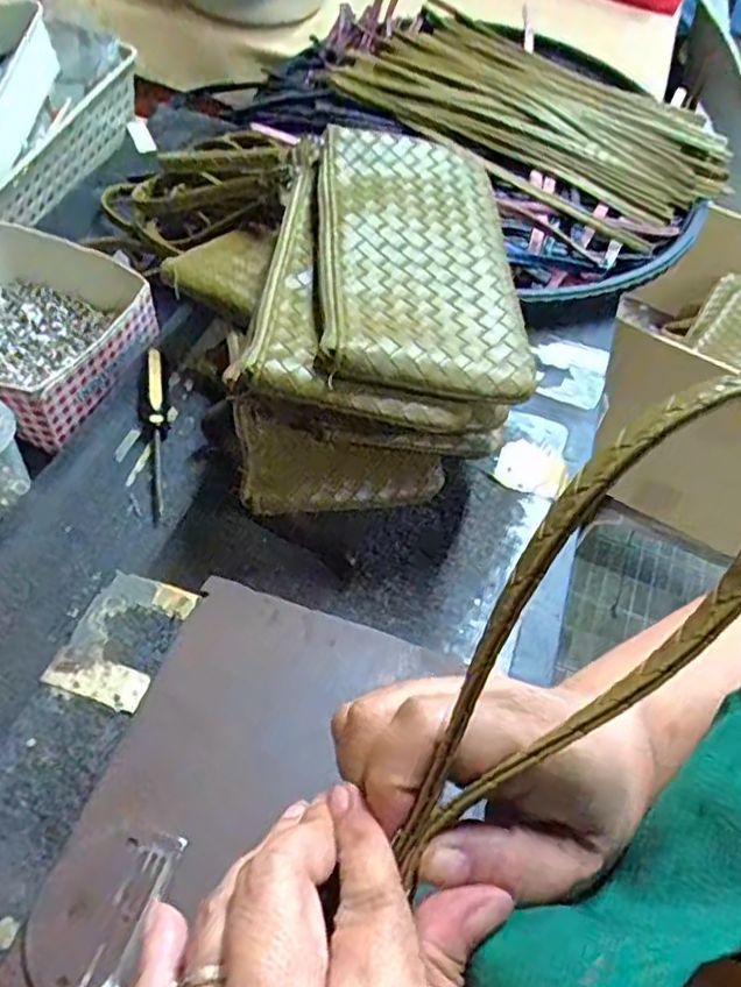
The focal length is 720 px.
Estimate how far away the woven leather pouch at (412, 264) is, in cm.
39.1
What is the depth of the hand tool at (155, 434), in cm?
45.5
